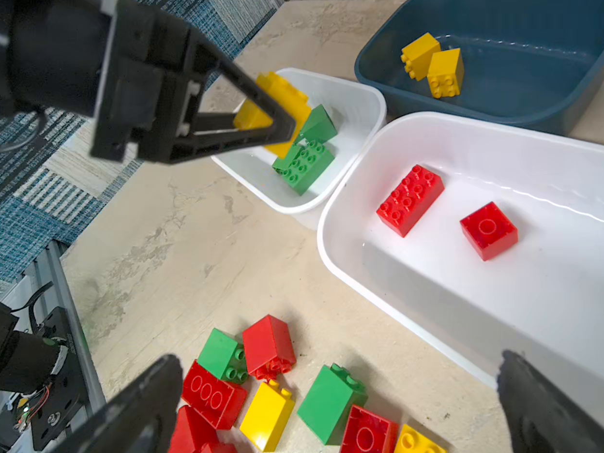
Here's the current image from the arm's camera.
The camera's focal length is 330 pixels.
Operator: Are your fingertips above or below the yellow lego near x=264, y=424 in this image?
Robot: Above.
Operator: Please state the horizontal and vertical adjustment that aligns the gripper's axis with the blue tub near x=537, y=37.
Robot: 21.9 centimeters right; 6.8 centimeters up.
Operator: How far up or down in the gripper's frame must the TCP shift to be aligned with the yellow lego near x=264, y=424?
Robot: 20.1 centimeters down.
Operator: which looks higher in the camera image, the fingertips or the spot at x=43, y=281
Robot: The spot at x=43, y=281.
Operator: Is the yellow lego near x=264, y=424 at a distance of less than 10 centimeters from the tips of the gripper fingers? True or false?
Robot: False.
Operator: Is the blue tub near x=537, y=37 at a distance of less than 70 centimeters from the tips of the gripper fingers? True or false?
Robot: True.
